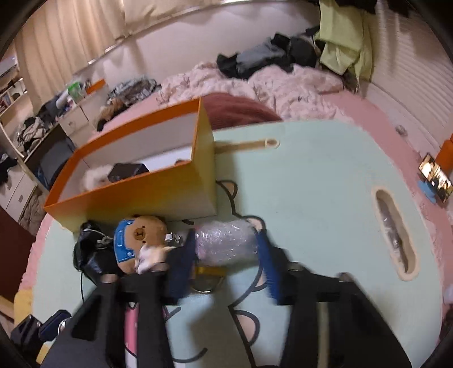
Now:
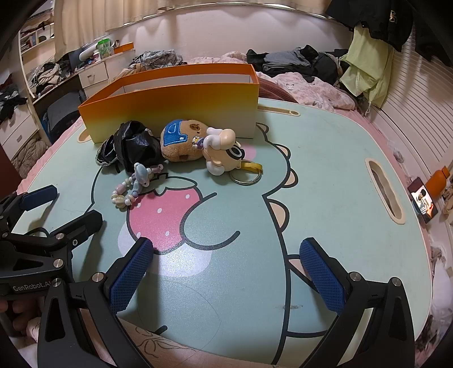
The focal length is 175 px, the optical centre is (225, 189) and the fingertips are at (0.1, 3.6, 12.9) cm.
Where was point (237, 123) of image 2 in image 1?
[188, 208]
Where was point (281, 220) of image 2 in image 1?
[250, 334]
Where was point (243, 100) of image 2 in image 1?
[185, 184]
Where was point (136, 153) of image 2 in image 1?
[96, 277]
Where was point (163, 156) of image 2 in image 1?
[122, 270]
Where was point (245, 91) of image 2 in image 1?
[184, 174]
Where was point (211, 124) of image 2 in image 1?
[163, 214]
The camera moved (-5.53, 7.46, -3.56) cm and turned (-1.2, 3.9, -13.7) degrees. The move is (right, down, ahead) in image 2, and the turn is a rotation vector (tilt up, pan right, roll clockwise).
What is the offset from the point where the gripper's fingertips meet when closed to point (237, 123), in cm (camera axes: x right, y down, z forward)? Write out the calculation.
Same point in image 1: (188, 208)
Lens distortion: small
Without the rotation = (188, 208) rotated by (1.2, -3.9, 13.7) degrees = (172, 194)
Shift in y = 194 - 123 = 71 px
Pixels from centre = 194 - 189 = 5 px
Depth = (focal length * move down - pixels from centre * move ahead) / shift = (175 * 7.46 - 5 * (-3.56)) / 71 = (1305.5 - (-17.8)) / 71 = 1323.3 / 71 = 18.6 cm
Right of the camera ≈ 1.4 cm
Down from the camera ≈ -7.5 cm
From the fingertips = (right, down, depth) - fingertips = (1.4, -7.5, 18.6) - (0.1, 3.6, 12.9) = (1.3, -11.1, 5.7) cm
Between the fingers? no
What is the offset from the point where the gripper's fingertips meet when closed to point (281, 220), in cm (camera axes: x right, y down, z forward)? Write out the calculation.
Same point in image 1: (250, 334)
Lens distortion: too large to triangulate
Depth by eye ≈ 12.6 cm
Right of the camera ≈ 4.3 cm
Down from the camera ≈ 2.3 cm
From the fingertips = (right, down, depth) - fingertips = (4.3, 2.3, 12.6) - (0.1, 3.6, 12.9) = (4.2, -1.3, -0.3) cm
Between the fingers? maybe
